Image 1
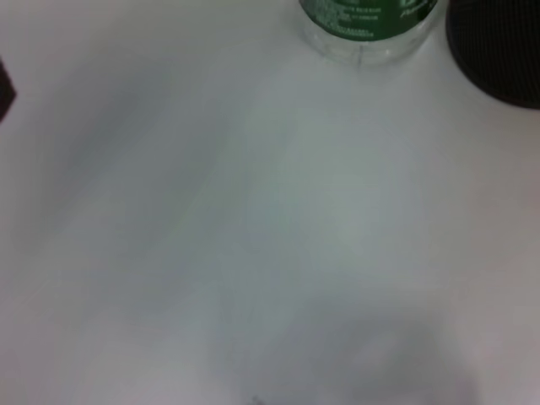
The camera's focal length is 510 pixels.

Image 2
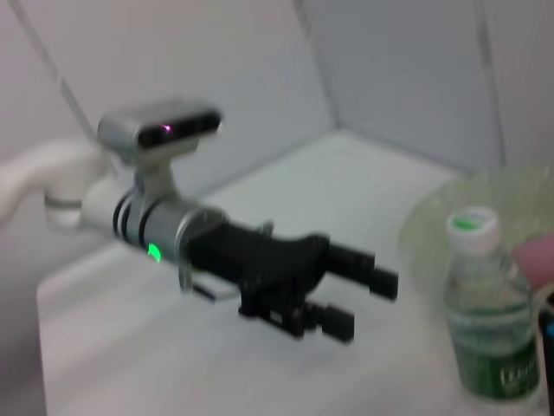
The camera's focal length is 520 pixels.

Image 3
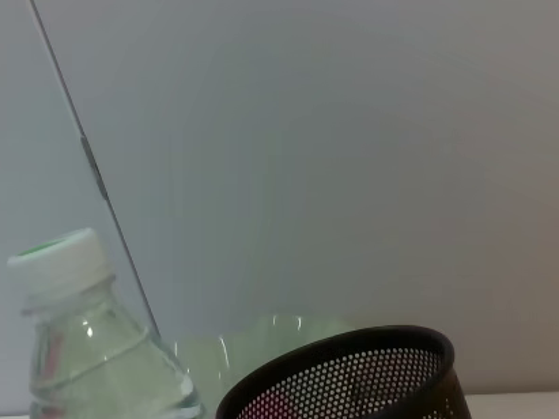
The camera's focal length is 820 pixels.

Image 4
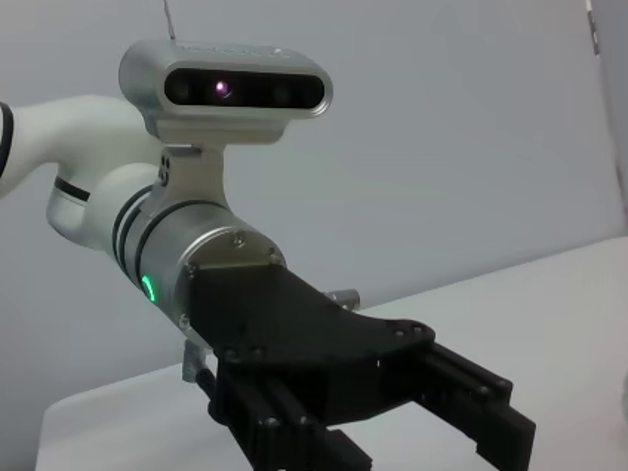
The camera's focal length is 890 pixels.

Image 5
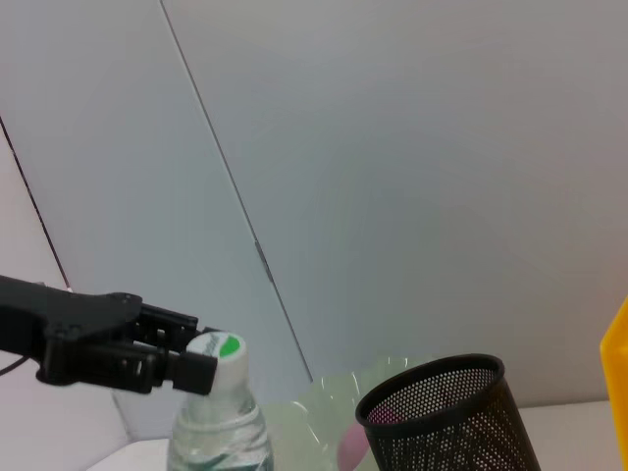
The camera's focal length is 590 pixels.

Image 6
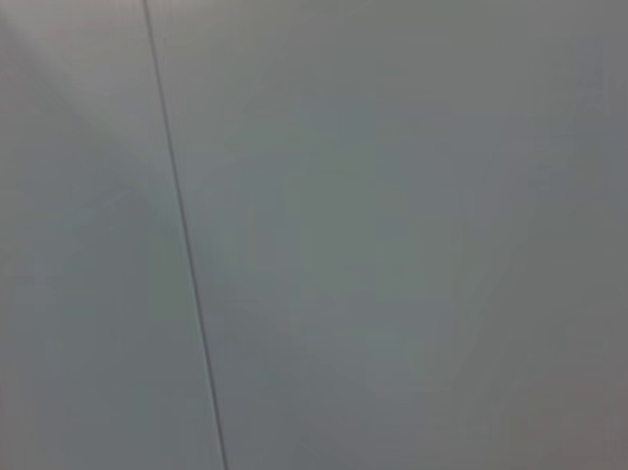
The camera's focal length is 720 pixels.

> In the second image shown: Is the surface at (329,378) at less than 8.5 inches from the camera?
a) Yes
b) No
b
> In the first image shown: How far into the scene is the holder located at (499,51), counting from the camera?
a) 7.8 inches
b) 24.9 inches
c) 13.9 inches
a
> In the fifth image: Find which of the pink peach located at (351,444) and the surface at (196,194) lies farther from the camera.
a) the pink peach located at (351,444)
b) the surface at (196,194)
b
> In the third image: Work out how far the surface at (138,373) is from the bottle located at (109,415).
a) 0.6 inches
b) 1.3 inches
a
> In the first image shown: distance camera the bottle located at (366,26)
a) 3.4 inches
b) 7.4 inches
b
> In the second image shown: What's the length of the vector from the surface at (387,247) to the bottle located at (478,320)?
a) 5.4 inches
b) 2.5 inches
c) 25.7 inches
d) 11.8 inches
d
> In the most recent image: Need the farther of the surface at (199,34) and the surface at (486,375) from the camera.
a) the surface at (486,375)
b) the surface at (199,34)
b
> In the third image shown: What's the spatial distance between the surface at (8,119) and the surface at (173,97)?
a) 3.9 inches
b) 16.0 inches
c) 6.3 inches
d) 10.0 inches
c
